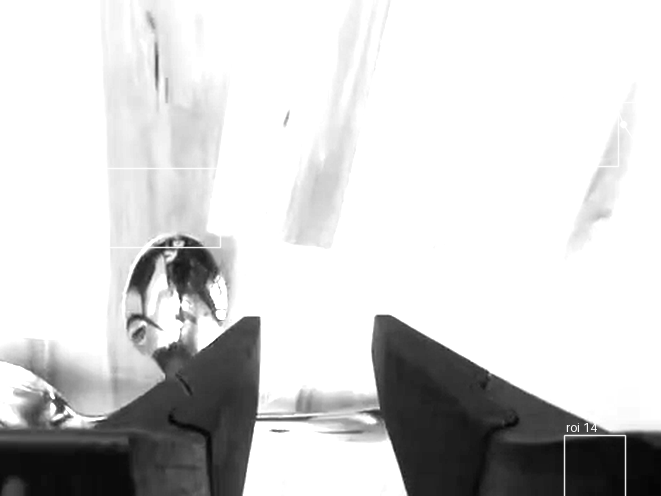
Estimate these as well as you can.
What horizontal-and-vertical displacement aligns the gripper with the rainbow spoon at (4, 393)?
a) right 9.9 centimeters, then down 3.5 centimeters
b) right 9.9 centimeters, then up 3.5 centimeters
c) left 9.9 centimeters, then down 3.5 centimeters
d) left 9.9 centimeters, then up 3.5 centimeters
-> c
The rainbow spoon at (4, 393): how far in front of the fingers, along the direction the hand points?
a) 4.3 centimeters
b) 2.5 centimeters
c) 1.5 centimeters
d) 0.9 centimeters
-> b
